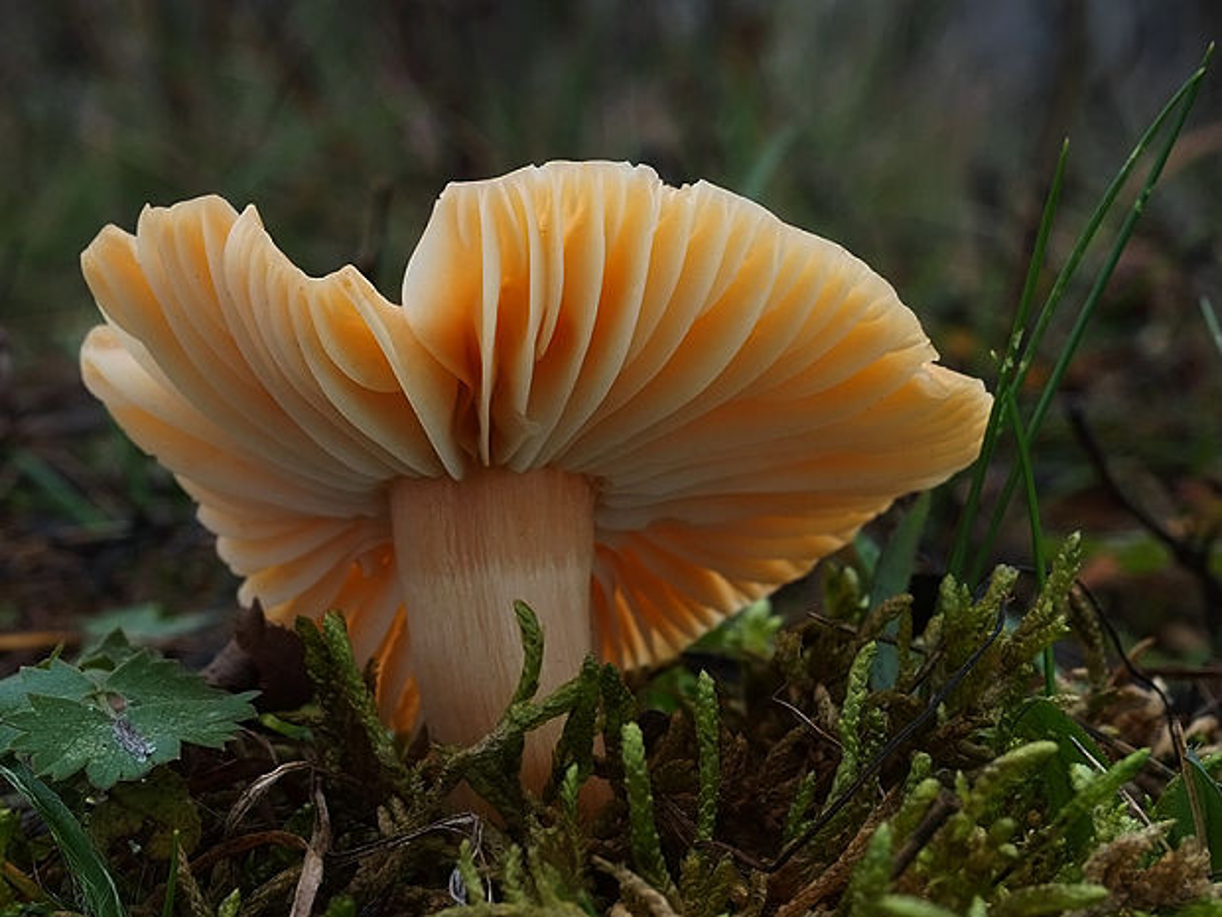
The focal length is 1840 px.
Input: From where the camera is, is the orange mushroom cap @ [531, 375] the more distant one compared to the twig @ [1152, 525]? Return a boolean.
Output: false
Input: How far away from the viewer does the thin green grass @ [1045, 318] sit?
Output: 12.9 centimetres
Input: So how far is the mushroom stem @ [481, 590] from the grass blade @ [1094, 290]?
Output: 4.8 centimetres
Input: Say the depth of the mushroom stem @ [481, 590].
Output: 12.7 centimetres
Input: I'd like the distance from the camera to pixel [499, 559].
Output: 12.6 centimetres
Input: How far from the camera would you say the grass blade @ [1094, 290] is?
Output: 13.0 centimetres
